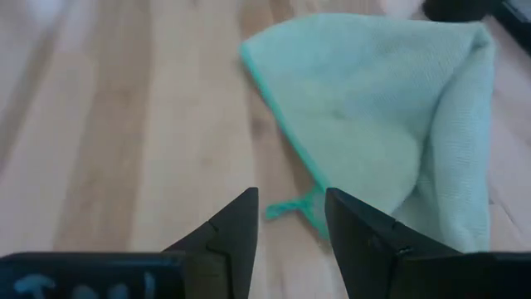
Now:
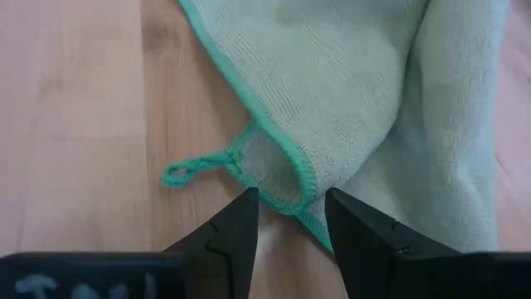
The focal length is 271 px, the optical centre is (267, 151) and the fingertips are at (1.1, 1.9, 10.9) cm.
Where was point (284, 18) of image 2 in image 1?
[339, 115]
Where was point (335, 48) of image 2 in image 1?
[374, 135]
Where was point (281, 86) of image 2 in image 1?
[335, 159]
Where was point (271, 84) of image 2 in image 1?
[328, 158]
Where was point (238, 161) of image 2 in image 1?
[308, 206]
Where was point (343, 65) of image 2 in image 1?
[379, 147]
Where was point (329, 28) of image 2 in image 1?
[369, 122]
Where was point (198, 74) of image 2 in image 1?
[284, 153]
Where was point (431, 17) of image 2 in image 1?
[439, 113]
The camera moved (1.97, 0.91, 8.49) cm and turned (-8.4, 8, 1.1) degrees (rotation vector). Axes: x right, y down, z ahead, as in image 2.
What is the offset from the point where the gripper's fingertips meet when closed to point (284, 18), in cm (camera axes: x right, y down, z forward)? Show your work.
Same point in image 1: (339, 115)
Lens distortion: small
Corrected for the turn = (339, 115) rotated by (8.4, -8, -1.1) degrees = (300, 74)
Shift in y = 74 - 18 = 56 px
Pixels from centre = 74 - 151 = -77 px
Depth = (focal length * move down - pixels from centre * move ahead) / shift = (271 * 0.91 - (-77) * 8.49) / 56 = (246.61 - (-653.73)) / 56 = 900.34 / 56 = 16.1 cm
Right of the camera = (x - centre x) * depth / focal length = (284 - 267) * 16.1 / 271 = 1.0 cm
Down from the camera = (y - centre y) * depth / focal length = (18 - 151) * 16.1 / 271 = -7.9 cm
Offset = (right, down, depth) - fingertips = (1.0, -7.9, 16.1) - (1.1, 1.9, 10.9) = (-0.1, -9.8, 5.2) cm
If I closed now, would that point be between the fingertips? no
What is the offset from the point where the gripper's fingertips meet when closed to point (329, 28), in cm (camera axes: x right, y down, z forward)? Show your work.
Same point in image 1: (369, 122)
Lens distortion: small
Corrected for the turn = (369, 122) rotated by (8.4, -8, -1.1) degrees = (329, 81)
Shift in y = 81 - 28 = 53 px
Pixels from centre = 81 - 151 = -70 px
Depth = (focal length * move down - pixels from centre * move ahead) / shift = (271 * 0.91 - (-70) * 8.49) / 53 = (246.61 - (-594.3)) / 53 = 840.91 / 53 = 15.9 cm
Right of the camera = (x - centre x) * depth / focal length = (329 - 267) * 15.9 / 271 = 3.6 cm
Down from the camera = (y - centre y) * depth / focal length = (28 - 151) * 15.9 / 271 = -7.2 cm
Offset = (right, down, depth) - fingertips = (3.6, -7.2, 15.9) - (1.1, 1.9, 10.9) = (2.5, -9.1, 5.0) cm
If I closed now, would that point be between the fingertips? no
